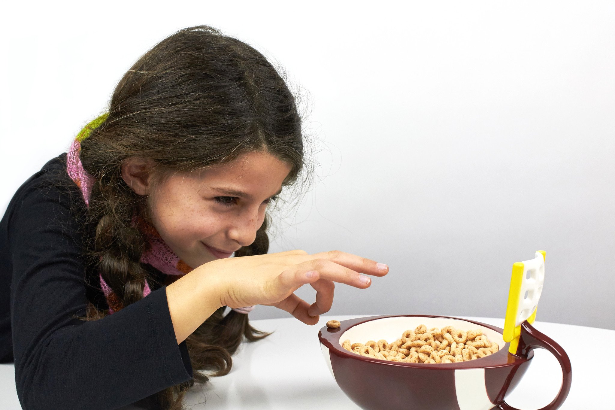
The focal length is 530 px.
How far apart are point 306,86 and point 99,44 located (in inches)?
23.1

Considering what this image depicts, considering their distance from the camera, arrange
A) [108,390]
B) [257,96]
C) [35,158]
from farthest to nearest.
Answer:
1. [35,158]
2. [257,96]
3. [108,390]

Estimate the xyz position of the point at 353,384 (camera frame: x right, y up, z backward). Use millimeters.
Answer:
(51, -199, -583)

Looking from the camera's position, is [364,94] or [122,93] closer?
[122,93]

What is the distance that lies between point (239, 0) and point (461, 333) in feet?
3.82

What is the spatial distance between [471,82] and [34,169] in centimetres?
129

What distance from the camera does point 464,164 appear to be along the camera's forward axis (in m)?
1.55

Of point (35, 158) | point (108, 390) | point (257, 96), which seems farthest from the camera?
point (35, 158)

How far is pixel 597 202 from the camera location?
1529 mm

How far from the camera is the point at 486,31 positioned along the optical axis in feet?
4.89

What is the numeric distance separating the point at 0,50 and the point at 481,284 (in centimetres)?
154

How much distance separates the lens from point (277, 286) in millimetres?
624

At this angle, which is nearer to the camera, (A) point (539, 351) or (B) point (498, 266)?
(A) point (539, 351)

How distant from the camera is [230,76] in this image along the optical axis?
2.75 feet

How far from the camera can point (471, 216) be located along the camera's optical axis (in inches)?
61.8

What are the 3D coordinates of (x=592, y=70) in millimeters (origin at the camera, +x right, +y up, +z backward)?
(802, 378, -1479)

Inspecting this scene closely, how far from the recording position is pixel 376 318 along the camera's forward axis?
0.72 m

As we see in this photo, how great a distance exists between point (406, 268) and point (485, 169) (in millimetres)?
374

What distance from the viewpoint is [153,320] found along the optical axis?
0.65 m

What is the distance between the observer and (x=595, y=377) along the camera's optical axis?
2.53 ft

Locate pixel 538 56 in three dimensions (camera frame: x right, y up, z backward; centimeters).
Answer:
(65, 42, -148)

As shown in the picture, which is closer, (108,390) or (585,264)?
(108,390)

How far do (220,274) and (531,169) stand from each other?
1177 millimetres
